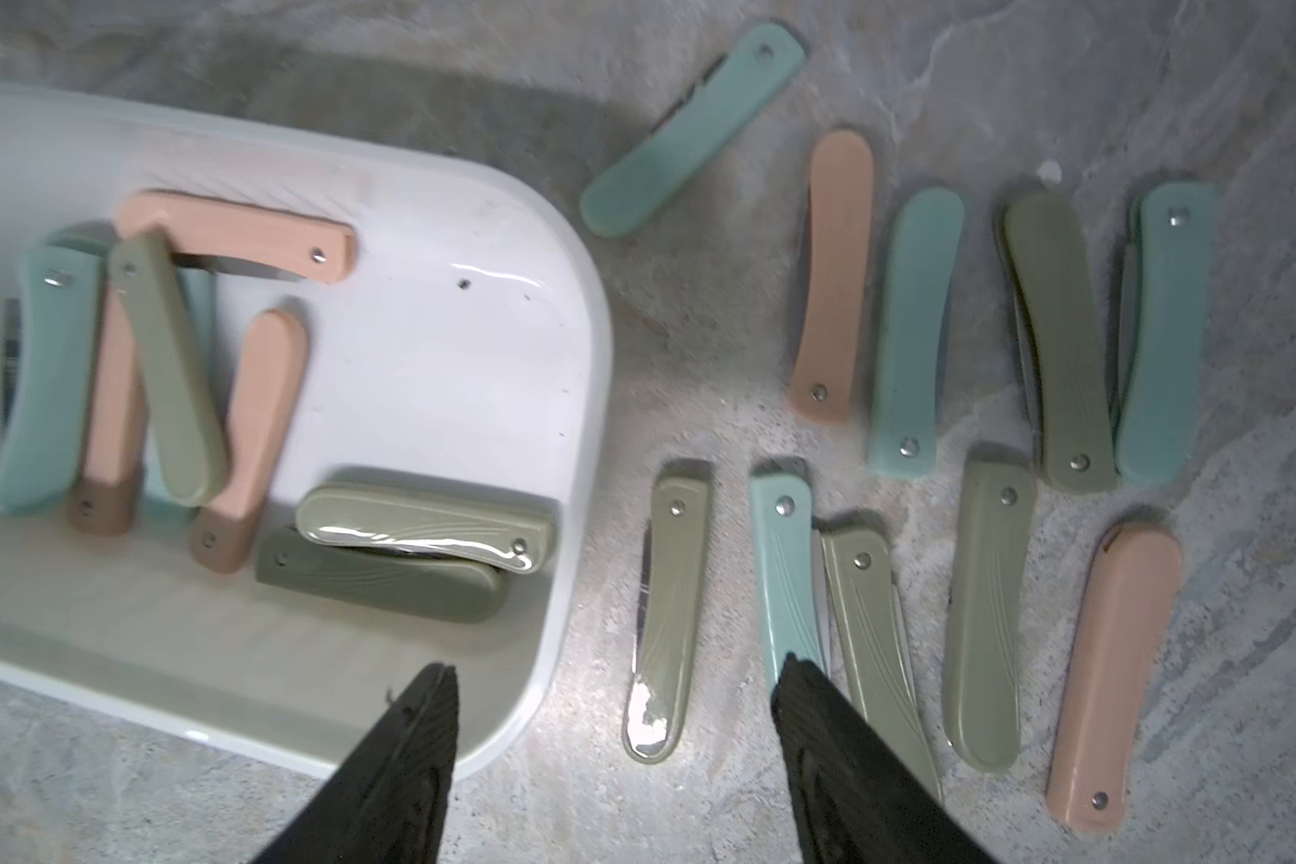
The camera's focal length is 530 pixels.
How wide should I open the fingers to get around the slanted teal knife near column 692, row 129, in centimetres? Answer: 2.3 centimetres
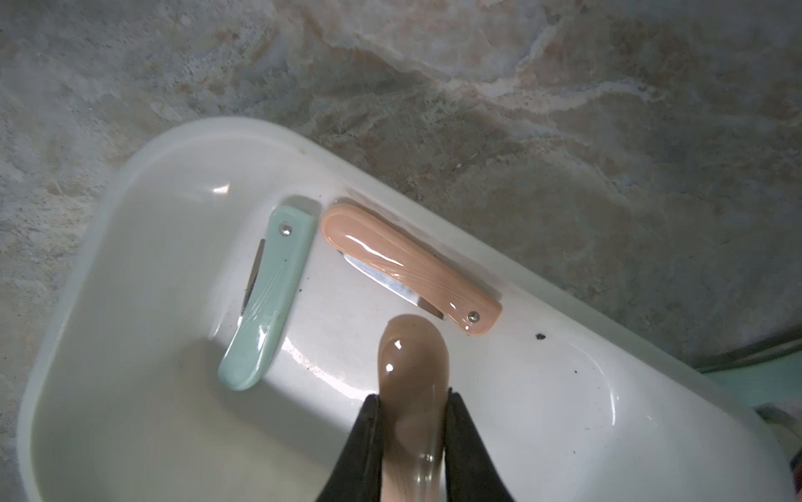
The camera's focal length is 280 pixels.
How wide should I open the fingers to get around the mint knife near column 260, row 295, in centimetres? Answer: 2.2 centimetres
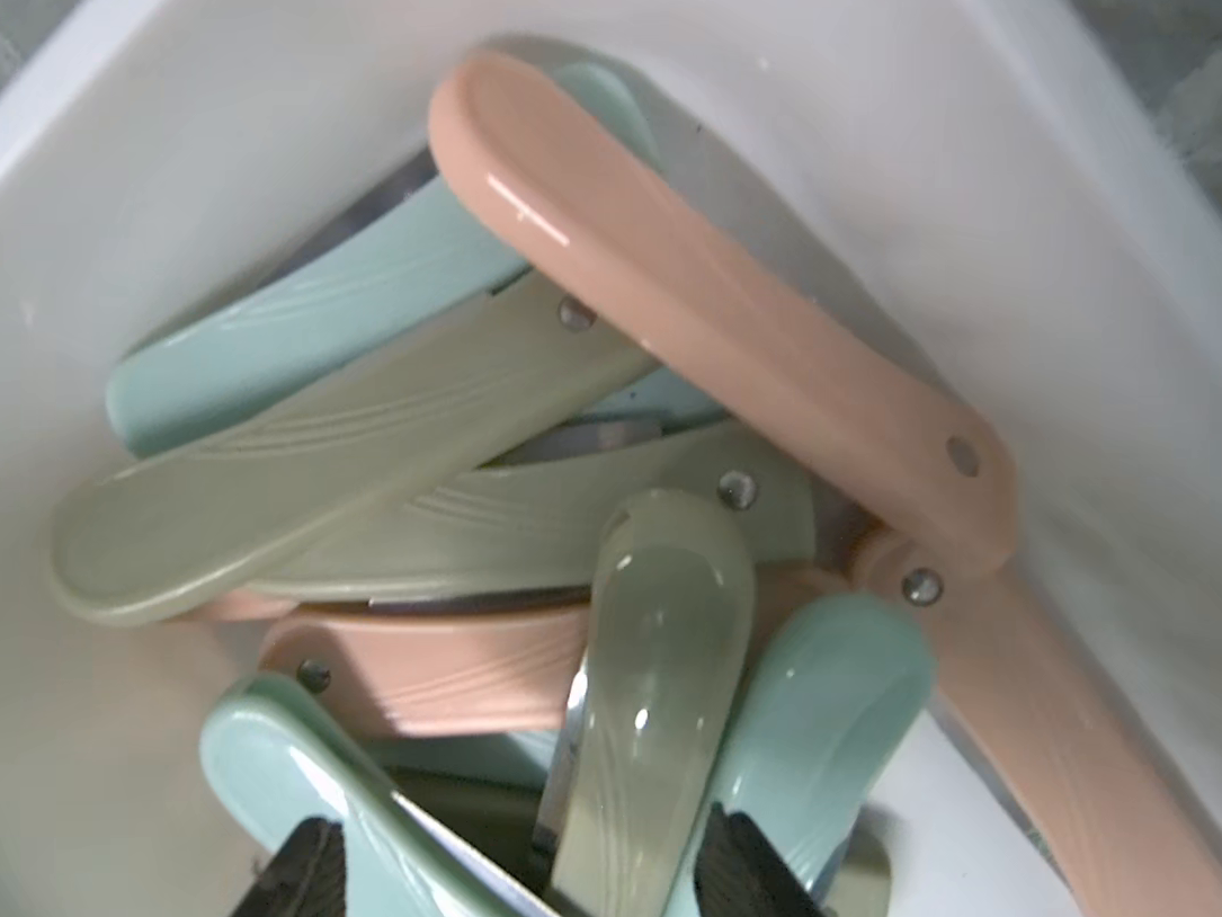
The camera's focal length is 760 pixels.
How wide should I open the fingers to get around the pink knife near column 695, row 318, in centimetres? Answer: 1.9 centimetres
